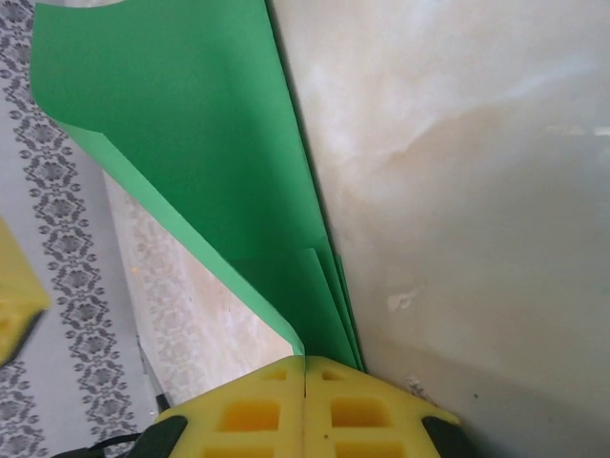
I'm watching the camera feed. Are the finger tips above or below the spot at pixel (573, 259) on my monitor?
The finger tips appear below the spot at pixel (573, 259) in the photo.

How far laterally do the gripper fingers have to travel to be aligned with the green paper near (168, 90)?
Estimate: 33 millimeters to the left.

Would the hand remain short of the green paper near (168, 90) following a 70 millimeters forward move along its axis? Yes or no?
no

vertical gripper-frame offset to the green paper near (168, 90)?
Go 64 millimeters up.

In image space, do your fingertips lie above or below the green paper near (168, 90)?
In the picture, the fingertips are below the green paper near (168, 90).

